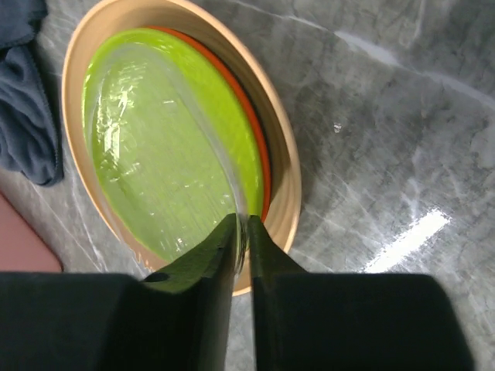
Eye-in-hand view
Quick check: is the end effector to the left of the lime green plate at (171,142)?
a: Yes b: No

b

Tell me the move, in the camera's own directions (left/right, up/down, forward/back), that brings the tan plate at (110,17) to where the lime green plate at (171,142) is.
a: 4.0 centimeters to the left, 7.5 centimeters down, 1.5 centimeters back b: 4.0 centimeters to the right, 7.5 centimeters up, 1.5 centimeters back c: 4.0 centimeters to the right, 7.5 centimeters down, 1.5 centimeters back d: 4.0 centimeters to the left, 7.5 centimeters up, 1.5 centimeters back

c

